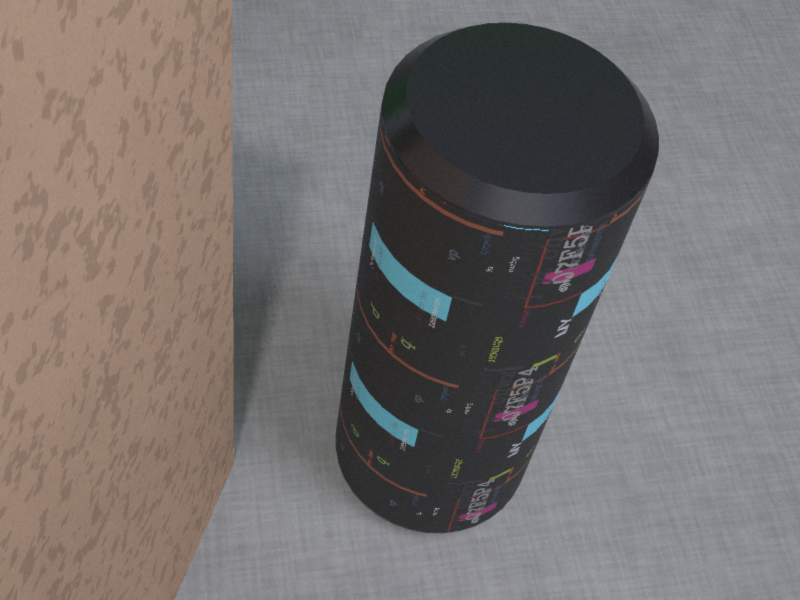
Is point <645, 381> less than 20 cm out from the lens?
nope
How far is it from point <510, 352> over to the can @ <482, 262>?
about 3.0 cm
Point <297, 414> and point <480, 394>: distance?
about 9.0 cm
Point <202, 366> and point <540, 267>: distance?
about 7.7 cm
